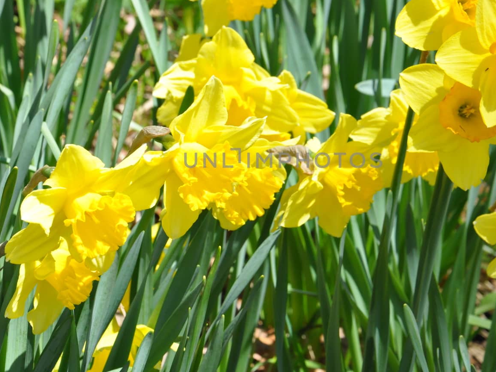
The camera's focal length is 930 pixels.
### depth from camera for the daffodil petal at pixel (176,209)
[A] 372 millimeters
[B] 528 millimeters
[B] 528 millimeters

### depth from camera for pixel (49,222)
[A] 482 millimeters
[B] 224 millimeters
[A] 482 millimeters

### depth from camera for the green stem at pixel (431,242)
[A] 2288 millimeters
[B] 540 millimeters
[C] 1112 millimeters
[B] 540 millimeters

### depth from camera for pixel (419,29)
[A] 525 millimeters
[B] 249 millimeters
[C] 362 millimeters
[A] 525 millimeters

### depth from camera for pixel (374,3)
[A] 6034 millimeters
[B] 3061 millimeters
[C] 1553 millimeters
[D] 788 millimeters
[D] 788 millimeters

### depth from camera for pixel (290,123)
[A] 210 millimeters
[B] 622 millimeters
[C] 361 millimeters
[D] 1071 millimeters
[B] 622 millimeters

